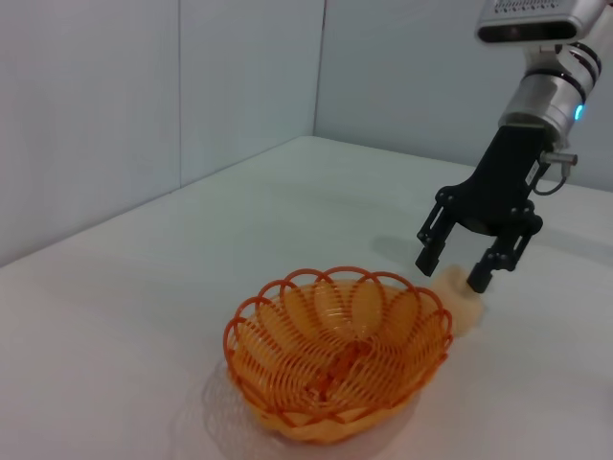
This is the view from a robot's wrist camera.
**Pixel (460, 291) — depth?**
About 0.480 metres

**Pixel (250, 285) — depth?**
About 0.529 metres

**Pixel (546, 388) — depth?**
About 0.431 metres

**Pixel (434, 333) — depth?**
About 0.402 metres

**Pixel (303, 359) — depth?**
About 0.415 metres

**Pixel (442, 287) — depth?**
About 0.485 metres

